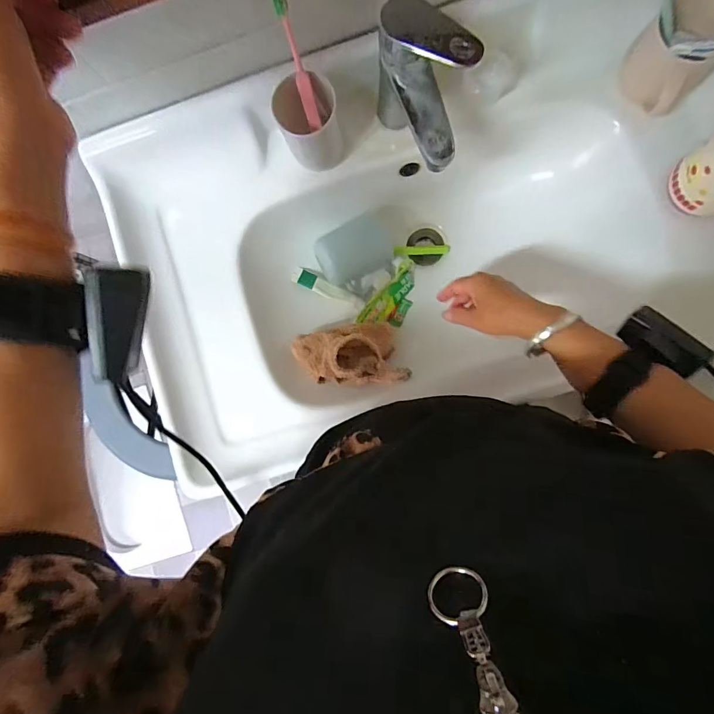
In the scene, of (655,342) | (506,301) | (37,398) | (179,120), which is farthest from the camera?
(179,120)

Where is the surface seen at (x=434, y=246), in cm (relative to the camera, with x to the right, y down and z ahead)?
(12.3, -17.7, 66.3)

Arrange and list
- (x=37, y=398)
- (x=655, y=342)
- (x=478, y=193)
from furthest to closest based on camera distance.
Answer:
(x=478, y=193) > (x=655, y=342) > (x=37, y=398)

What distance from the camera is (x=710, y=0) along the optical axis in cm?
44.8

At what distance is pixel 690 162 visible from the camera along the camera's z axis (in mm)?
478

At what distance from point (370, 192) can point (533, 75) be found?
0.257m

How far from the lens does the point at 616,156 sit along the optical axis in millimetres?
527

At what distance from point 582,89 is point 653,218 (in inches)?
7.39

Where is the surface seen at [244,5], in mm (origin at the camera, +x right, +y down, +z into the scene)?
(-117, -366, 432)

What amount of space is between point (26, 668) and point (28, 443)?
11.4 cm

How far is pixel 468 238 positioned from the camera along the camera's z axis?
2.105 feet

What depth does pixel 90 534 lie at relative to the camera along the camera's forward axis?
0.265 meters

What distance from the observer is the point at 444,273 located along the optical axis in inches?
26.14

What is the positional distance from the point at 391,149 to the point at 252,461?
1.555 ft

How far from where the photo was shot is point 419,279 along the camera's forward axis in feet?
2.210

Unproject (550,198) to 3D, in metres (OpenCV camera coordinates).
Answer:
(0.268, -0.220, 0.575)

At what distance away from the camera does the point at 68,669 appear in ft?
0.586

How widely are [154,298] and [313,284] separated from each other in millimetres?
221

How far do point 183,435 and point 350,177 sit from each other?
42.5cm

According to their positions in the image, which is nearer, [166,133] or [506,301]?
[506,301]

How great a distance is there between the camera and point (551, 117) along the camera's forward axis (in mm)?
552

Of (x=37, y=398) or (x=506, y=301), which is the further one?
(x=506, y=301)

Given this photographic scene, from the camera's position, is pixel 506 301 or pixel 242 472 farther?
pixel 242 472
